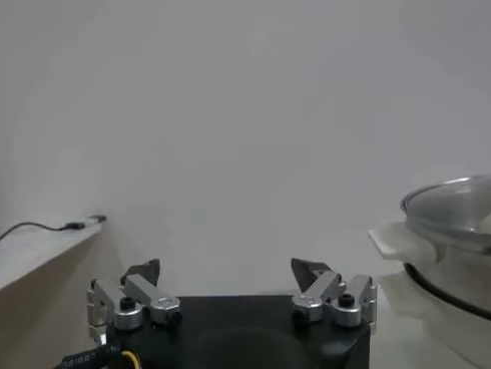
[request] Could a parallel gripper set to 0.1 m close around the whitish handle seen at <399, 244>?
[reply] yep
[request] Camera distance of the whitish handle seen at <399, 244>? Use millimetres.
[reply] 332
